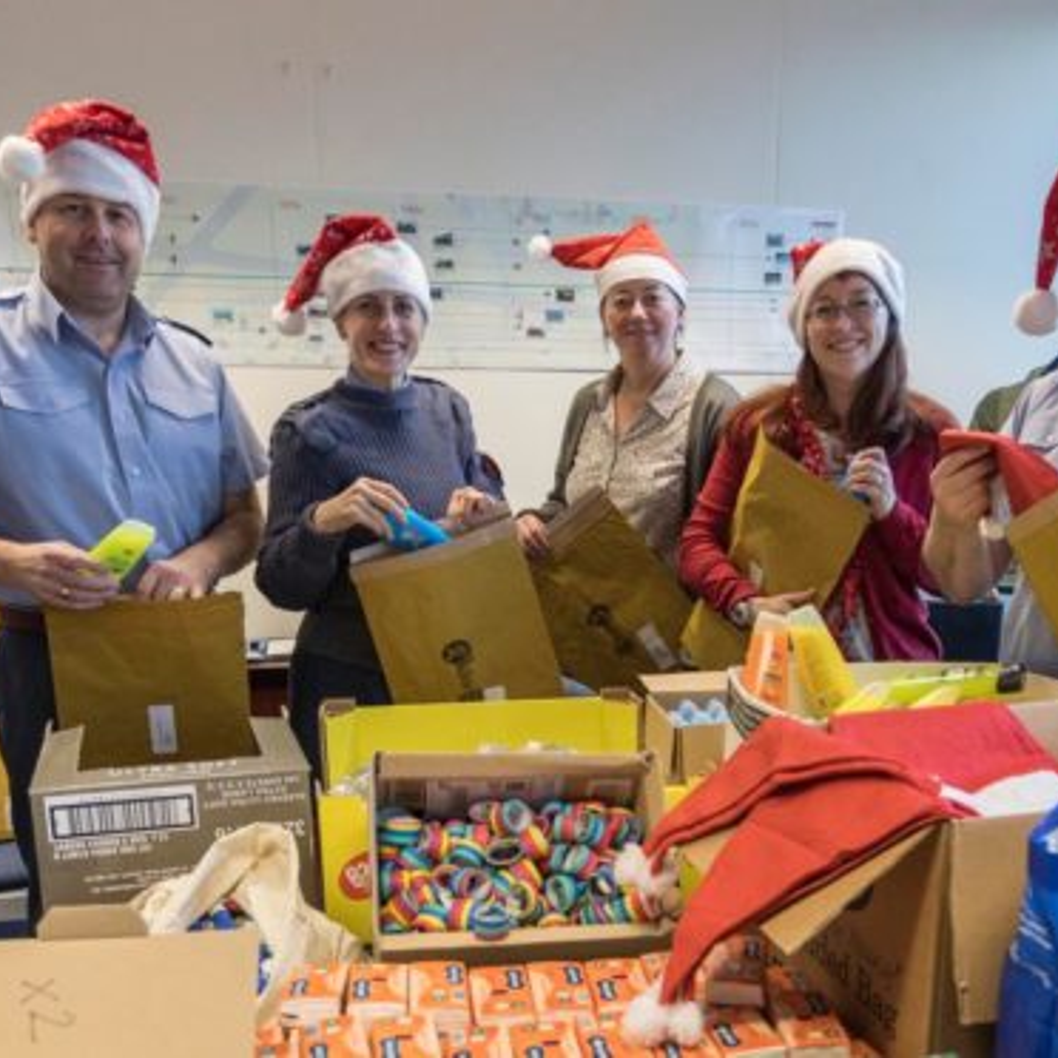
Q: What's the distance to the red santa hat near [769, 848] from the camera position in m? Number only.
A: 0.979
